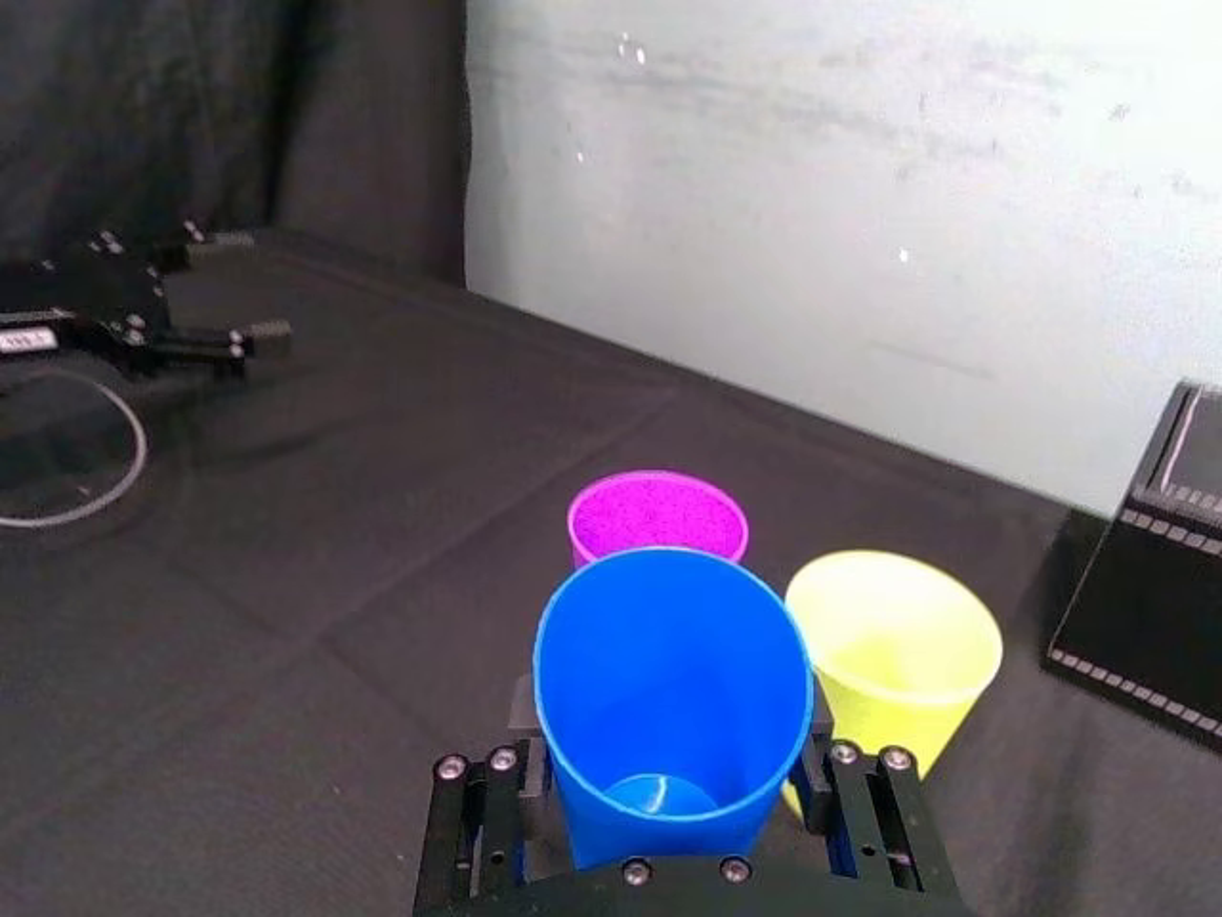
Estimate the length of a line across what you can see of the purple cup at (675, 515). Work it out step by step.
True size ≈ 6.3 cm
Edges: (567, 520), (741, 513)
Size in pixels = sqrt((741 - 567)^2 + (520 - 513)^2) = 174 px
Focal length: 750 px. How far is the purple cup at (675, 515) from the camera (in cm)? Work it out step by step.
Depth = focal length * true size / size in pixels = 750 * 6.3 / 174 = 27.2 cm
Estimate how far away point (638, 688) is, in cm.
18.8
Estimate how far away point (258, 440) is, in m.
0.454
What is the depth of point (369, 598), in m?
0.345
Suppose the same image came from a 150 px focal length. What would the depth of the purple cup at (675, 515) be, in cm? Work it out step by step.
Depth = focal length * true size / size in pixels = 150 * 6.3 / 174 = 5.4 cm
